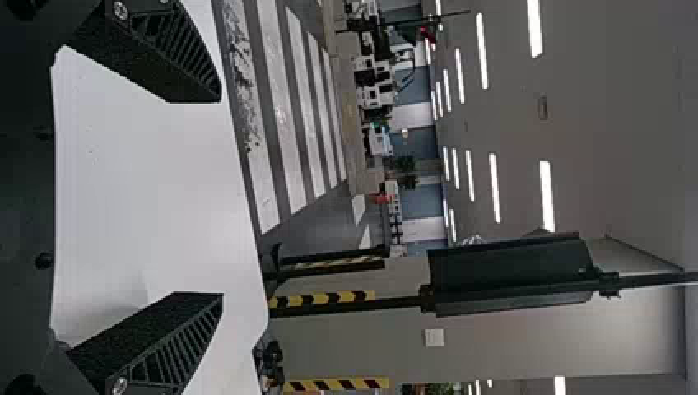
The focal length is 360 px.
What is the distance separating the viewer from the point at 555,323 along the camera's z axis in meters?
2.337

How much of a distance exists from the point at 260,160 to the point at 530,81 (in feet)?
10.809

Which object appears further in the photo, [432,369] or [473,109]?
[473,109]

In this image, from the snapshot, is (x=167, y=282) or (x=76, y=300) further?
(x=167, y=282)

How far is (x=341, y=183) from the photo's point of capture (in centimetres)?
607.0

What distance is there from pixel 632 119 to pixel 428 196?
12.149 meters

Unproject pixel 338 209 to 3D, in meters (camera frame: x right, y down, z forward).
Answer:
(-0.256, 0.217, 5.613)

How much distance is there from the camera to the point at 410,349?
2475 millimetres

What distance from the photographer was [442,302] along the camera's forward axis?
1.588 metres

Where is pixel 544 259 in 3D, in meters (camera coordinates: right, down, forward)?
(0.869, 0.291, 1.633)

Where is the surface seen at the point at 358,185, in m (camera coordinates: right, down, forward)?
(0.066, -0.211, 6.993)

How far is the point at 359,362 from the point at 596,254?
74.20 inches

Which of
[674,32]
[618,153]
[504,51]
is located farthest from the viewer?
[504,51]

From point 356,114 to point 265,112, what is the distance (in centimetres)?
514.0

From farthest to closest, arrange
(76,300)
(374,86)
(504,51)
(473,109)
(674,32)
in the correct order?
(374,86), (473,109), (504,51), (674,32), (76,300)

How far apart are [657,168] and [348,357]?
2400 mm

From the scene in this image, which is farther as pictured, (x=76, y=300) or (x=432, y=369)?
(x=432, y=369)

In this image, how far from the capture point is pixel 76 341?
37.6cm

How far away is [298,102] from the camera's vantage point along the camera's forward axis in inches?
161.08

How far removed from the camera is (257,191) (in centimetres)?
268.9

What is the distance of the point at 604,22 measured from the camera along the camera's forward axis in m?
2.632

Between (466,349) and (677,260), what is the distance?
140.5 cm

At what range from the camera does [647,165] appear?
2.347 metres
